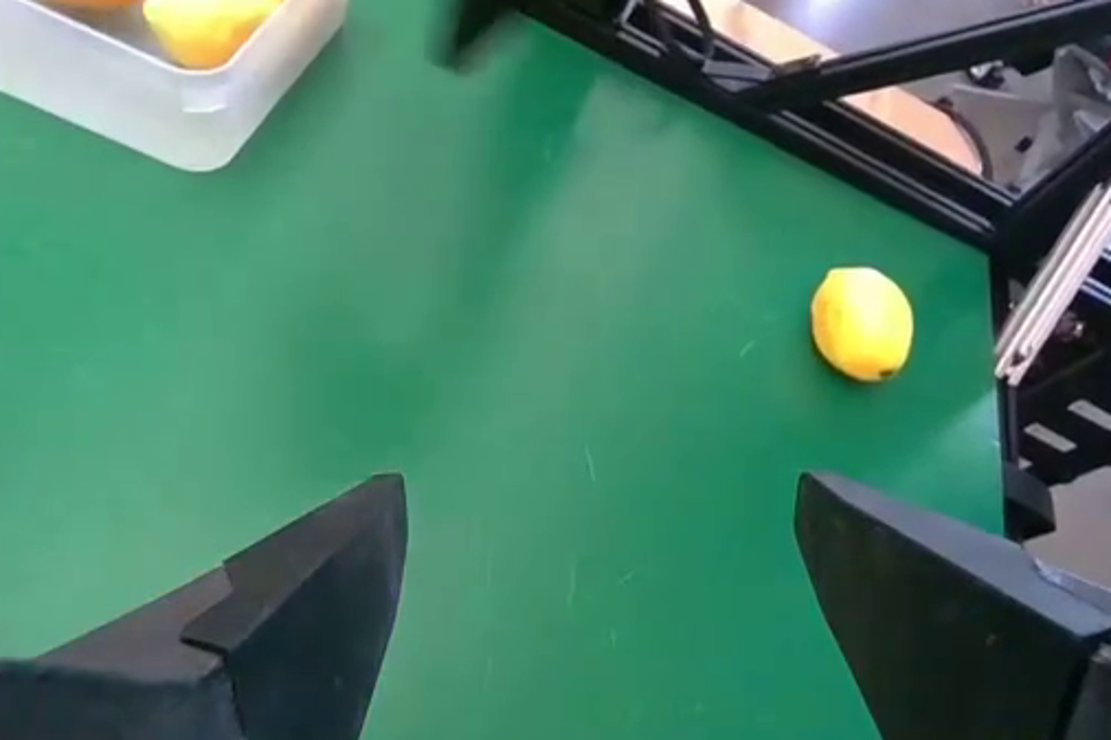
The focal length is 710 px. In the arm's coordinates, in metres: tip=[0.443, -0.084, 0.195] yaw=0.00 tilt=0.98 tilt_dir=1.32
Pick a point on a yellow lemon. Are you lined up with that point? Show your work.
Yellow lemon: at (205, 20)
Spot straight below the gripper: (385, 714)
Gap right in the image ≈ -0.133 m
Gap up in the image ≈ 0.301 m
Image right, in the arm's axes = (cos(yaw), sin(yaw)) = (cos(0.00), sin(0.00)) = (1.000, 0.000)
Image up, in the arm's axes = (-sin(yaw), cos(yaw)) = (0.000, 1.000)
Move = gap right × image right + gap up × image up = -0.133 × (1.000, 0.000) + 0.301 × (0.000, 1.000) = (-0.133, 0.301) m
Goal = tip + move = (0.443, -0.084) + (-0.133, 0.301) = (0.310, 0.217) m
Distance to move = √((-0.133)² + 0.301²) = 0.329 m
Lined up (within 0.02 m)? 0.329 ≥ 0.02, so no
